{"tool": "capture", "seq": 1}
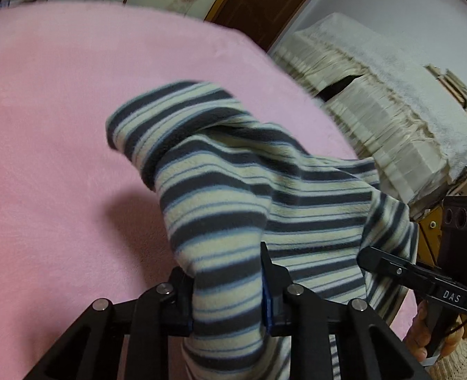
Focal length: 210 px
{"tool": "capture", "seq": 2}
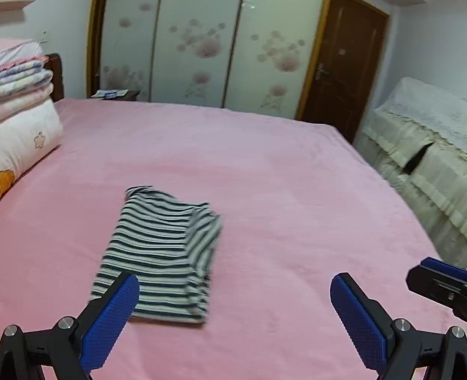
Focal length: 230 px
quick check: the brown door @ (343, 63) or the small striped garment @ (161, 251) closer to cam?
Going with the small striped garment.

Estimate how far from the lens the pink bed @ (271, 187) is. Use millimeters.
I'd estimate 725 mm.

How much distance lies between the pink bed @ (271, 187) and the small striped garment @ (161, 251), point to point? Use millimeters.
430 mm

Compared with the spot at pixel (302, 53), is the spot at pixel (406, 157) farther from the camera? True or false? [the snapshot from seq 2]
false

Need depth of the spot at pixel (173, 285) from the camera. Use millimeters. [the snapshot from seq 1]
80 mm, roughly.

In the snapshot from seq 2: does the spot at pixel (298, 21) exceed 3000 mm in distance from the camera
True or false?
false

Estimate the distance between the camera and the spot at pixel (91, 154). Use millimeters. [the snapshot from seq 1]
Maybe 180 mm.

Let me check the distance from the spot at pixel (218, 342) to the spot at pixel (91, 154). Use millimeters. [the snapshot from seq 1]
That's roughly 201 mm.

